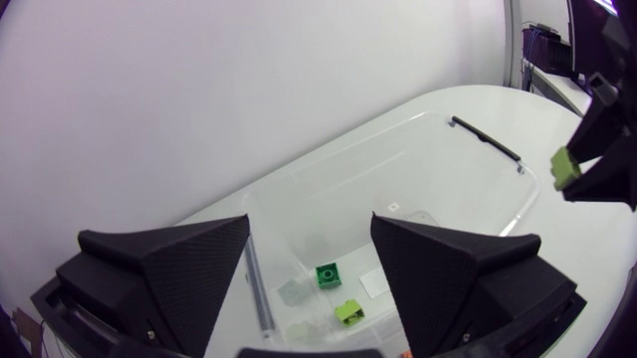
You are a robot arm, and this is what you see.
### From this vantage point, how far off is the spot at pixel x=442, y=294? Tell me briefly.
In camera coordinates, the spot at pixel x=442, y=294 has a depth of 1.9 in.

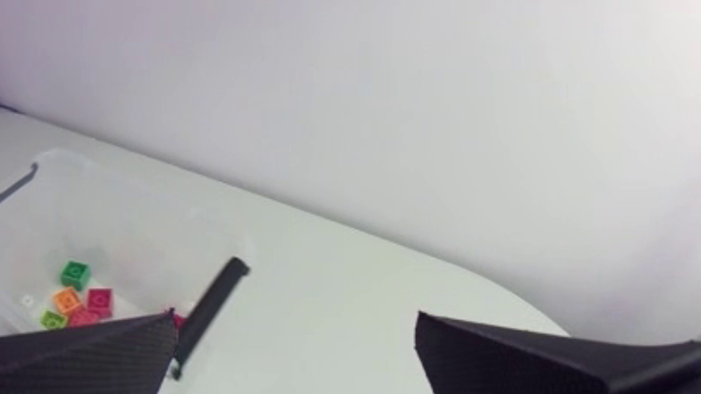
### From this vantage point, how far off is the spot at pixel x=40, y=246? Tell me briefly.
In camera coordinates, the spot at pixel x=40, y=246 has a depth of 14.6 in.

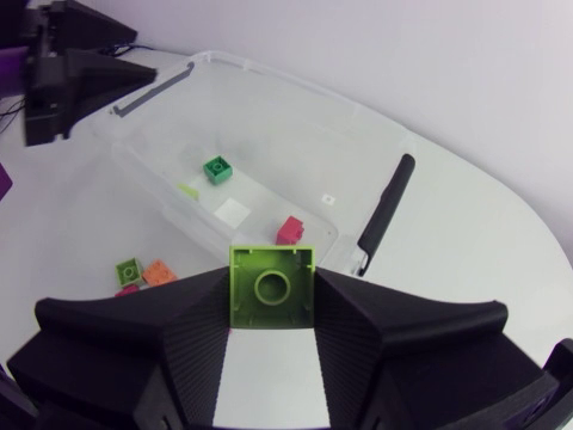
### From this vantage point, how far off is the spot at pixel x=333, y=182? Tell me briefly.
In camera coordinates, the spot at pixel x=333, y=182 has a depth of 12.8 in.

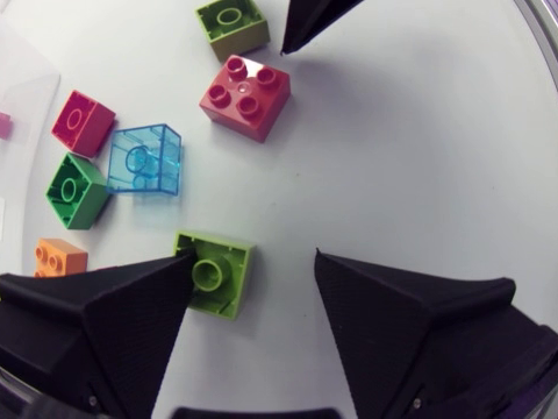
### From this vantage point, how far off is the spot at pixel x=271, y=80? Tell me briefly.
In camera coordinates, the spot at pixel x=271, y=80 has a depth of 4.1 in.

